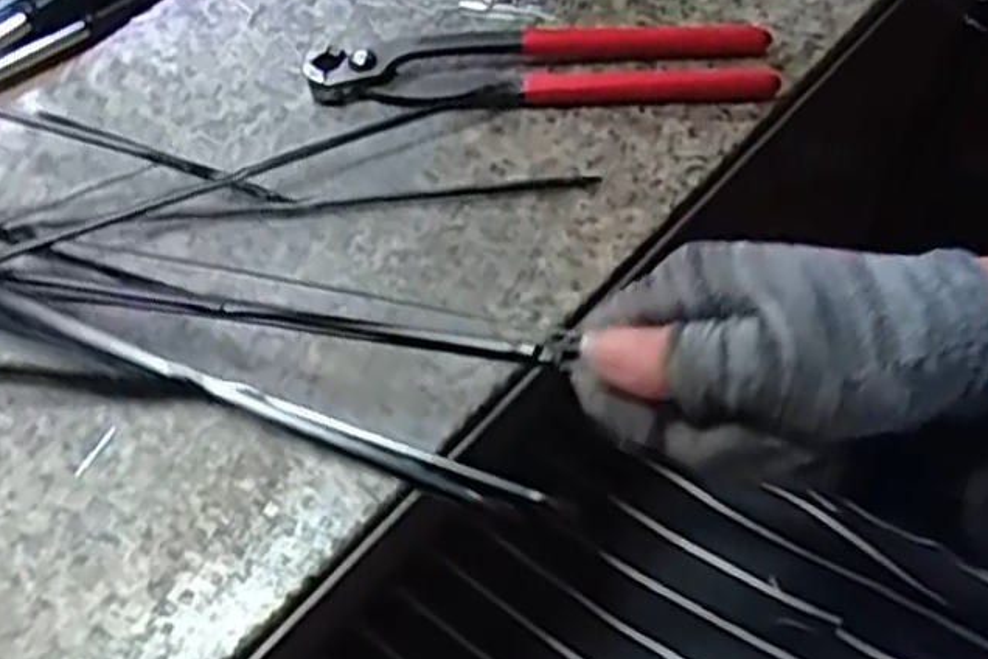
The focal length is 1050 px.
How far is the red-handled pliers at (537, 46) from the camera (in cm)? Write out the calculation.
Edges: (307, 84), (766, 31)
Physical size parallel to the image plane: about 19.5 cm
Apparent size = sqrt((766 - 307)^2 + (84 - 31)^2) = 462 px
Depth = focal length * physical size / apparent size = 1050 * 19.5 / 462 = 44.3 cm
